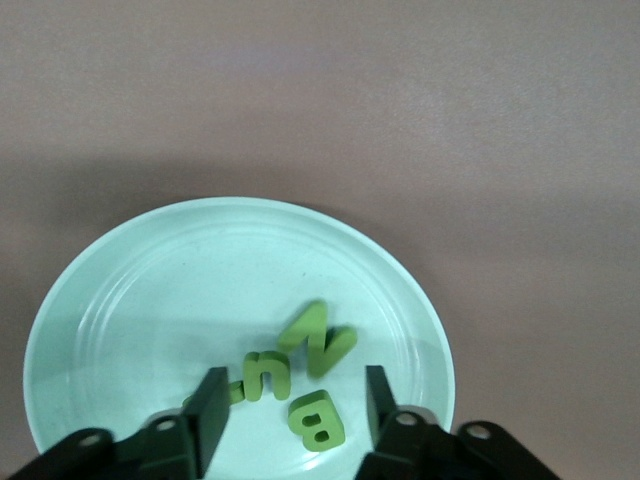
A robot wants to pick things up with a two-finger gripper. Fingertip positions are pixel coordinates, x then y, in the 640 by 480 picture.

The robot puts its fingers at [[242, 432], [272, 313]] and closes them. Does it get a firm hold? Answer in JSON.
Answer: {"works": true}

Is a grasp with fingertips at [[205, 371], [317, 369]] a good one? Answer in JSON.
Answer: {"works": true}

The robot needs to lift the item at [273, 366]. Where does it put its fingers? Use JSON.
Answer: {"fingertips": [[263, 416], [265, 330]]}

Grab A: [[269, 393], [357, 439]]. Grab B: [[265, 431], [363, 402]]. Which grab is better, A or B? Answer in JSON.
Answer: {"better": "B", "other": "blocked"}

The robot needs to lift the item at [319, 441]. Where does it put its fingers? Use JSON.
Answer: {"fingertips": [[269, 422], [363, 418]]}

